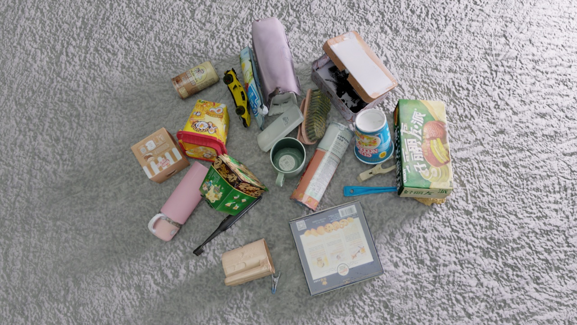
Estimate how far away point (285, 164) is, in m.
0.949
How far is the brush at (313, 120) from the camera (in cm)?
102.2
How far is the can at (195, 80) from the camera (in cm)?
106.5
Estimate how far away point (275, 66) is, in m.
0.972
